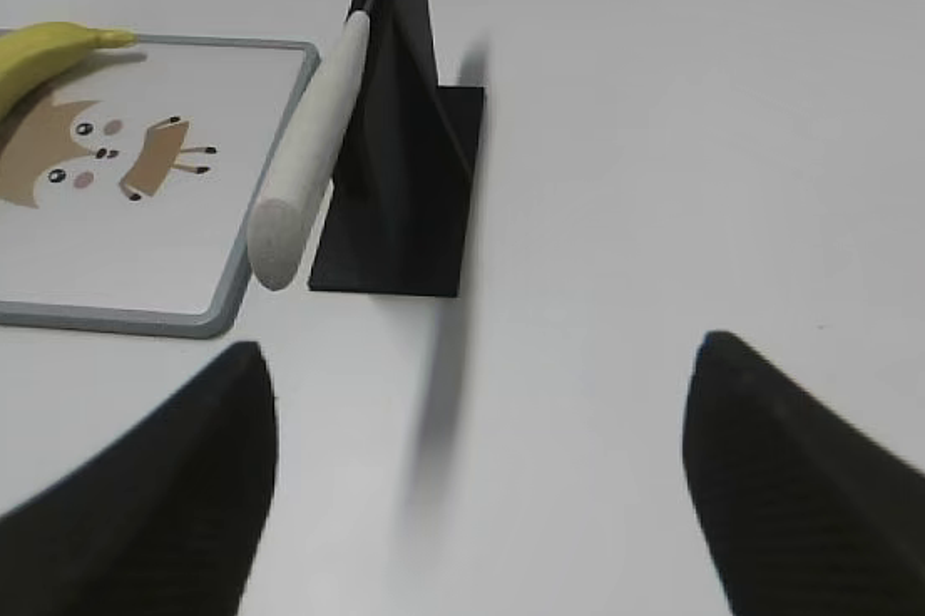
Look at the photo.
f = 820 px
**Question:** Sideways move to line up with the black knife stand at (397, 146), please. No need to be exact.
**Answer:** left 4 cm

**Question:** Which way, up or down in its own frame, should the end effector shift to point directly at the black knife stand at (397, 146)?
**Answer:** down

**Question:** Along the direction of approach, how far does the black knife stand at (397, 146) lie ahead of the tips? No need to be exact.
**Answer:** 28 cm

